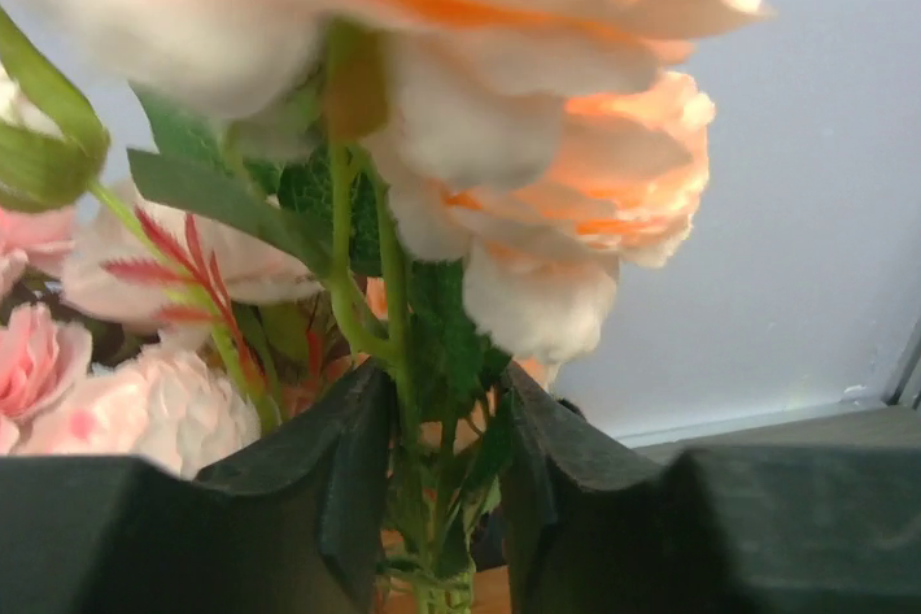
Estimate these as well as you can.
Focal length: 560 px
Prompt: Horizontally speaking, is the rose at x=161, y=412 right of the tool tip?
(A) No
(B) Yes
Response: A

